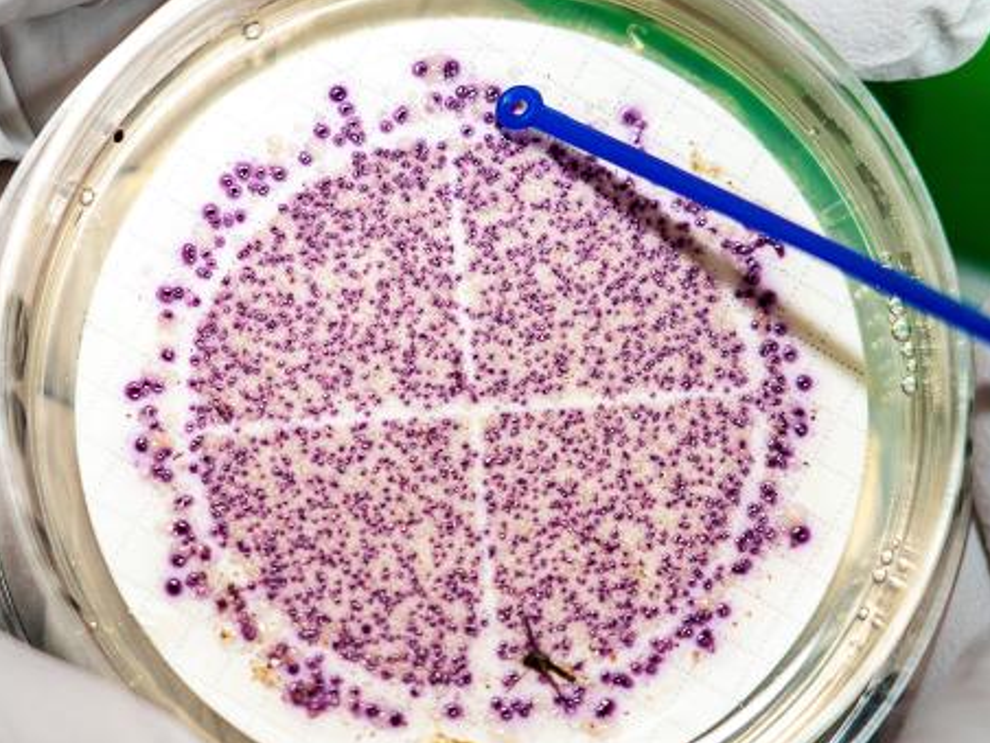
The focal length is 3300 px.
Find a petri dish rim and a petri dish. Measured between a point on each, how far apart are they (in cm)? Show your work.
Petri dish rim: pixel (839, 180), depth ~ 19.9 cm
Petri dish: pixel (472, 399), depth ~ 19.3 cm
Gap in the image plane ~ 2.6 cm
Depth gap = 19.9 - 19.3 = 0.6 cm
Total distance = sqrt(gap in the image plane**2 + depth gap**2) = sqrt(2.6**2 + 0.6**2) = 2.7 cm
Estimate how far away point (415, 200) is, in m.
0.20
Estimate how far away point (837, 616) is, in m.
0.19
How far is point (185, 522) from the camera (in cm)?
19.3
